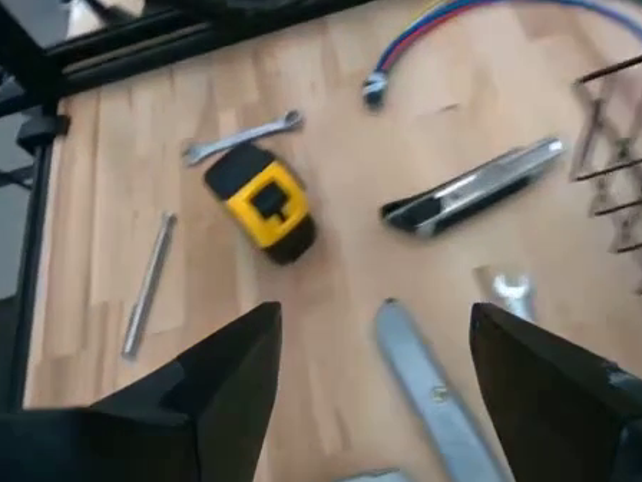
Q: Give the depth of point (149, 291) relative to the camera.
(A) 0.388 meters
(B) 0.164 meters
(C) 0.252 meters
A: (A) 0.388 meters
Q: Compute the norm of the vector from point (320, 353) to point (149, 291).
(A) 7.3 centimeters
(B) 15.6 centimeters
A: (B) 15.6 centimeters
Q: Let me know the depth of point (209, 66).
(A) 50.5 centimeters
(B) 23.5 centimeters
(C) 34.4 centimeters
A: (A) 50.5 centimeters
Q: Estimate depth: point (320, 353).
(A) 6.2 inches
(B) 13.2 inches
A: (B) 13.2 inches
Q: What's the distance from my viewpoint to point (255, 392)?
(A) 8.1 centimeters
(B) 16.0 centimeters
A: (A) 8.1 centimeters
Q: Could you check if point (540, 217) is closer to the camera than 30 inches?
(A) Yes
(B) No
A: (A) Yes
